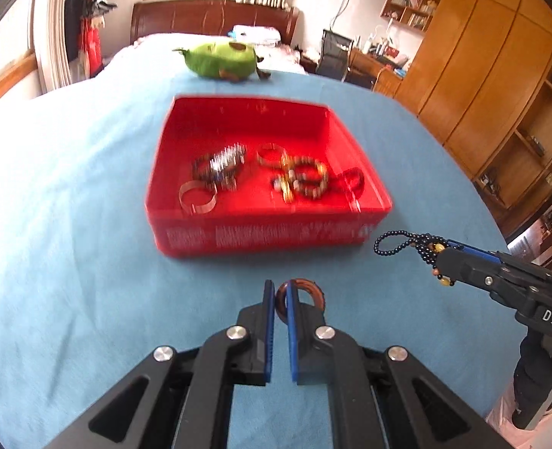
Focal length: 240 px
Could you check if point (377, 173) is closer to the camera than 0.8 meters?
Yes
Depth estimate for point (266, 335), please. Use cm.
That's 8.0 centimeters.
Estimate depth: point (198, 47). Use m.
That's 0.421 meters.
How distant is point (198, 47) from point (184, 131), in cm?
The distance is about 29.3 centimeters.
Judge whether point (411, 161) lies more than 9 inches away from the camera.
Yes
